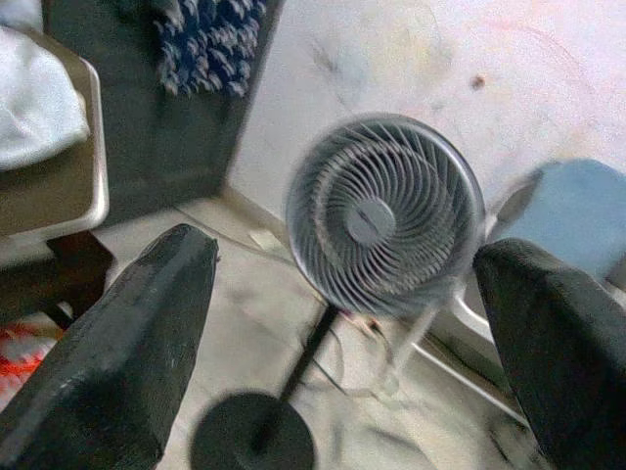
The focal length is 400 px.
the fan near column 382, row 216 distance to camera ... 512mm
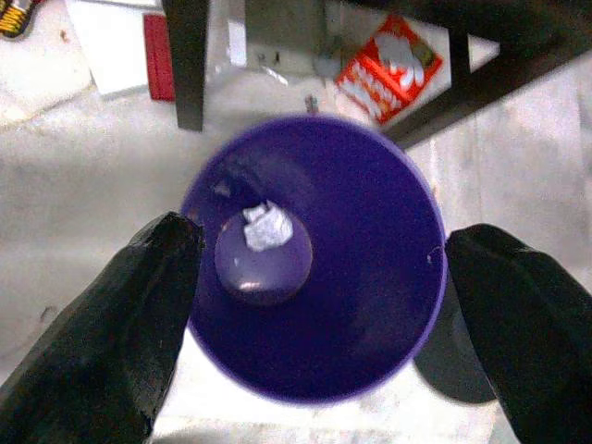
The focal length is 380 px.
point column 53, row 93 distance to camera ... 576mm
